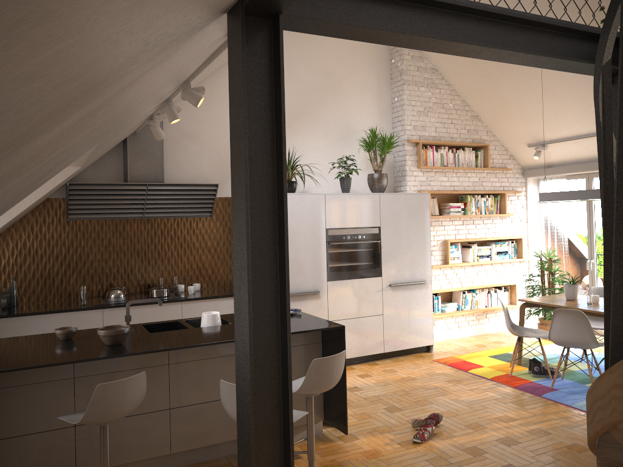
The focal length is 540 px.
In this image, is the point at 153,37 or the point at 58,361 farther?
the point at 58,361

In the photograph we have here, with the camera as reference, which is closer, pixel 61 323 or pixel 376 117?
pixel 61 323

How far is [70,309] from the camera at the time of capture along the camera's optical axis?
198 inches

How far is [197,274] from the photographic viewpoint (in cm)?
620

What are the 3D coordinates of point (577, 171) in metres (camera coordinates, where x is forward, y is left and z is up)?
(7.36, -3.63, 0.54)

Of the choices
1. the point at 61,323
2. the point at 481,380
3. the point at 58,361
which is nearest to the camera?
the point at 58,361

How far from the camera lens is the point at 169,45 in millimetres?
1483

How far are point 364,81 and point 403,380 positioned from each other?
3.93 metres

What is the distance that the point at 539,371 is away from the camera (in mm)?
5541

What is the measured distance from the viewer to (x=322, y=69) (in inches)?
276

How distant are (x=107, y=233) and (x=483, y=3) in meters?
4.76

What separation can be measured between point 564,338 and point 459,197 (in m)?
3.28

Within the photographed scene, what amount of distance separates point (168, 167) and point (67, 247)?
1.36 meters

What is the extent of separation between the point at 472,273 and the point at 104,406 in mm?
5915

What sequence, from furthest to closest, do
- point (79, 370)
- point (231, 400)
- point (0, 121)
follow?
1. point (79, 370)
2. point (231, 400)
3. point (0, 121)

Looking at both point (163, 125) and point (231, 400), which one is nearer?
point (231, 400)

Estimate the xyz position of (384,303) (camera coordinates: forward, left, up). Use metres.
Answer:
(6.42, -0.87, -1.10)

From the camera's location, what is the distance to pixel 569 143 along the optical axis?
23.6 ft

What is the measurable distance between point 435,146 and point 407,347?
2937 millimetres

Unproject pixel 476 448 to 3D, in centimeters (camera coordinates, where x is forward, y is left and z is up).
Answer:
(394, -120, -174)

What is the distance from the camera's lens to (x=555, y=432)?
4.20m

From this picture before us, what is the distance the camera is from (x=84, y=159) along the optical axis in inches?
156

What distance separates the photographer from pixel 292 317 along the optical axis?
14.4ft
